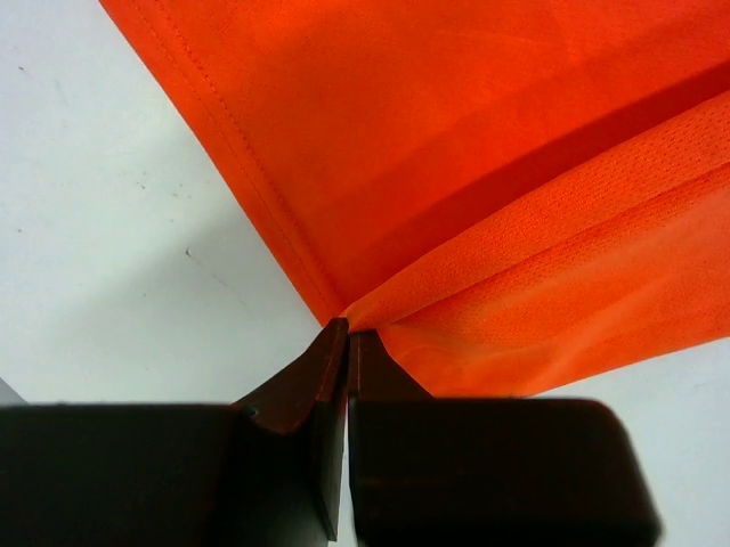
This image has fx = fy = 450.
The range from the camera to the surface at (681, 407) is 0.175 m.
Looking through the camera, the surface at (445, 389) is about 0.175 m away.
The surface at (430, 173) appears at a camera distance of 0.153 m.
